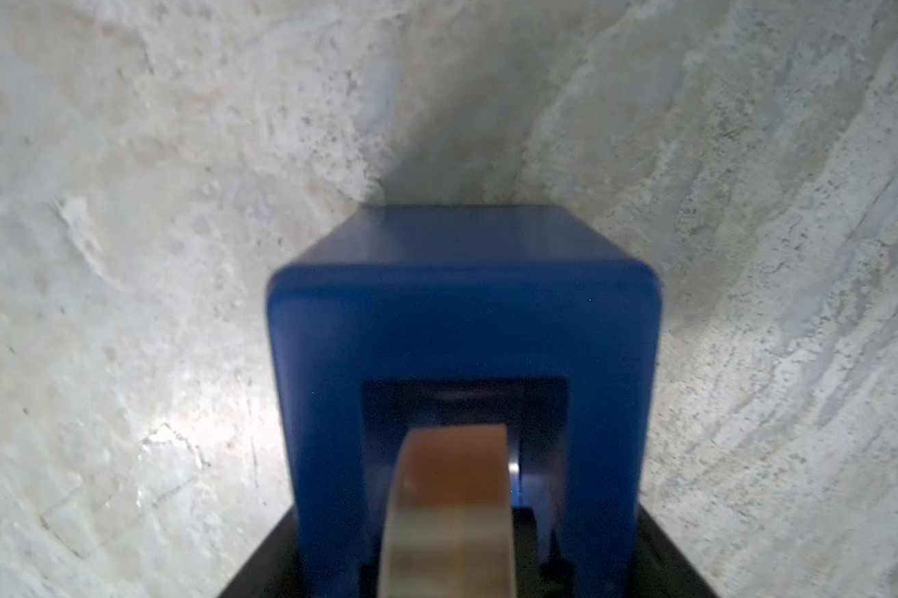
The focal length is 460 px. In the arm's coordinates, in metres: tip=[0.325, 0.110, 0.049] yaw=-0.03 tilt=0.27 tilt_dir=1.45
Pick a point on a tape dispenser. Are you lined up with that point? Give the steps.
Tape dispenser: at (462, 316)
Going straight down, the gripper lands at: (451, 403)
Error right in the image ≈ 0.001 m
Error up in the image ≈ 0.049 m
Image right, in the arm's axes = (cos(yaw), sin(yaw)) = (cos(-0.03), sin(-0.03)) = (1.000, -0.030)
Image up, in the arm's axes = (-sin(yaw), cos(yaw)) = (0.030, 1.000)
Move = error right * image right + error up * image up = 0.001 * (1.000, -0.030) + 0.049 * (0.030, 1.000) = (0.002, 0.049) m
Goal = tip + move = (0.325, 0.110) + (0.002, 0.049) = (0.327, 0.159) m
Length of the move = sqrt(0.002^2 + 0.049^2) = 0.049 m
Lined up (within 0.02 m)? 0.049 >= 0.02, so no
